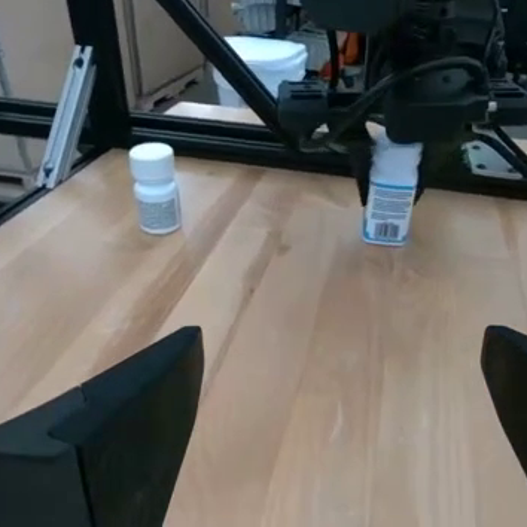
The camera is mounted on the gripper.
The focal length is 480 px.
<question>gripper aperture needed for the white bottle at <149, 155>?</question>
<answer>The white bottle at <149, 155> is approximately 32mm in width.</answer>
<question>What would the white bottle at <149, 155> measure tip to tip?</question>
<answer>Based on the photo, the length of the white bottle at <149, 155> is estimated at 72mm.</answer>
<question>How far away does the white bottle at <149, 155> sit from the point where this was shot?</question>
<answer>Looking through the camera, the white bottle at <149, 155> is about 365mm away.</answer>
